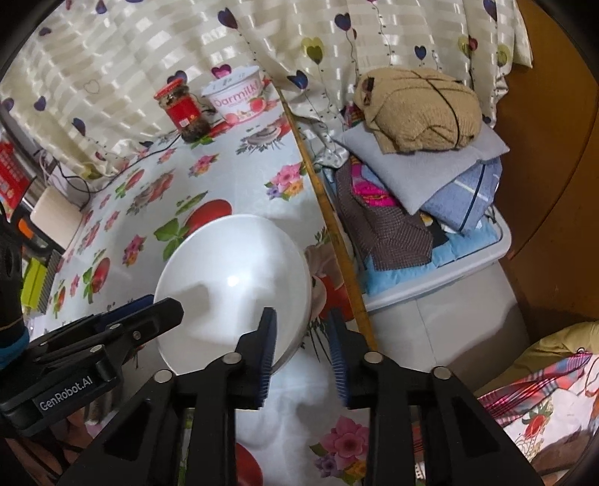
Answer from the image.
<question>Could you estimate how far pixel 458,336 is from the camera? Give it in m.</question>
<answer>0.589 m.</answer>
<question>Could you estimate how far the white plate at 232,288 is from the camera? Give it in m.</question>
<answer>0.168 m.</answer>
<question>Could you estimate how far pixel 108,295 is from the camera? Give it in m.</question>
<answer>0.252 m.</answer>
<question>Could you estimate how far pixel 334,234 is from the camera? Give it in m.</question>
<answer>0.186 m.</answer>
<question>Could you estimate how far pixel 203,126 is from the camera? Give it in m.</question>
<answer>0.374 m.</answer>
<question>Could you estimate how far pixel 337,61 is from the camera? Give it in m.</question>
<answer>0.378 m.</answer>
<question>Depth reading at pixel 249,377? Give it in m.</question>
<answer>0.071 m.</answer>
<question>How far apart are pixel 334,234 and the white plate at 232,288 in real space, point to point? Give it in m.</question>
<answer>0.091 m.</answer>
